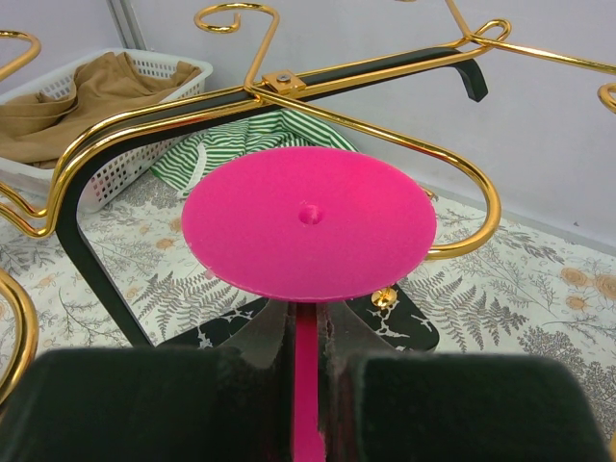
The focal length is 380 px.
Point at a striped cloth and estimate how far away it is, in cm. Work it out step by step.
Location: (206, 149)
Endpoints: (154, 174), (330, 126)
Apparent size = √((330 - 154)² + (174 - 126)²) = 182 px
True size ≈ 29.0 cm
Depth = focal length × true size / apparent size = 380 × 29.0 / 182 = 60.5 cm
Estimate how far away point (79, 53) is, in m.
0.682
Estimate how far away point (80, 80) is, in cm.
65.5
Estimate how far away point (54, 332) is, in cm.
41.1
